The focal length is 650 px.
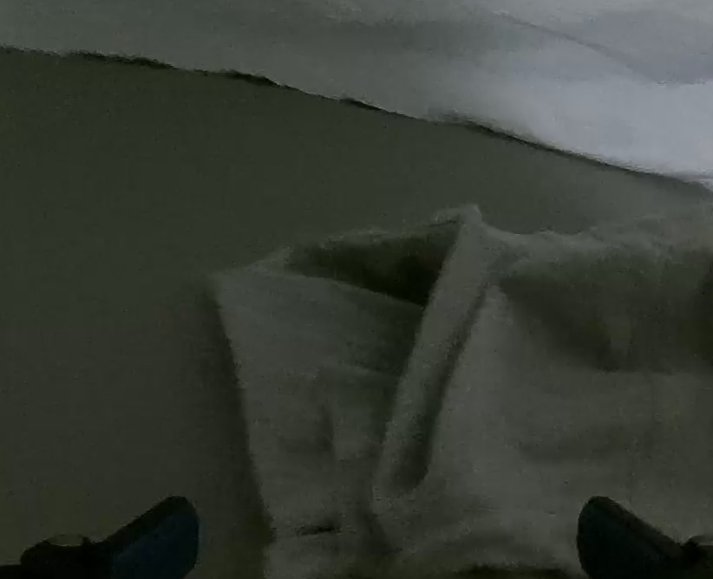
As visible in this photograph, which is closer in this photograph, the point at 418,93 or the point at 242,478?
the point at 242,478

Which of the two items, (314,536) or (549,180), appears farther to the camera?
(549,180)

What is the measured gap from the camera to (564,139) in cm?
48.1

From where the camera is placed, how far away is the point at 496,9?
45.6cm

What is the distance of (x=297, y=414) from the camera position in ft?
0.794

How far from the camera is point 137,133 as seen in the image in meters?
0.377

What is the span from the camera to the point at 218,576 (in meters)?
0.208

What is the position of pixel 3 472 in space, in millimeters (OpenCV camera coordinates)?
(-134, 66, 210)

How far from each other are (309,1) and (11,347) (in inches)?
13.13

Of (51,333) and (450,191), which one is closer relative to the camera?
(51,333)

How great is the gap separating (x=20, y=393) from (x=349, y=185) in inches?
8.87

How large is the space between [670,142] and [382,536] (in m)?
0.471

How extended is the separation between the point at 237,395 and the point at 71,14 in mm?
347

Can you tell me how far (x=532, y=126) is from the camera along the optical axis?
0.473 m

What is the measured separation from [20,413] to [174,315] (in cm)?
8.4

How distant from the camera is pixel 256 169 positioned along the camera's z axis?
1.242 ft

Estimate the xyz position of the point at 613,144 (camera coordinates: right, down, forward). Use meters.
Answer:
(0.211, -0.124, 0.496)

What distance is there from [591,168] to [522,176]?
0.265 ft

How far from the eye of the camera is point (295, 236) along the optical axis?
343 millimetres

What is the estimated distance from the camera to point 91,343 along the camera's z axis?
26.4 centimetres

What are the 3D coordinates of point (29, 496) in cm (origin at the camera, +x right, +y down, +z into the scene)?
(-12.2, 7.3, 20.8)
